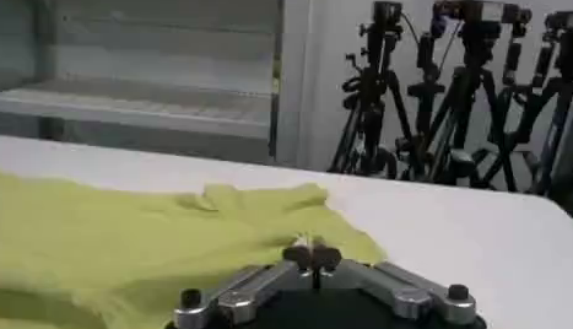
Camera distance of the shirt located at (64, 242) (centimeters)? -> 39.2
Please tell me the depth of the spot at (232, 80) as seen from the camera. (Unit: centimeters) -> 144.2
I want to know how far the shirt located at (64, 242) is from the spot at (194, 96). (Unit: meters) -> 1.009
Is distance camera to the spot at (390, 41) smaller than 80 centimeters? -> no
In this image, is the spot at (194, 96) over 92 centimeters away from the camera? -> yes
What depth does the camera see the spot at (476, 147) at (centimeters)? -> 127.2
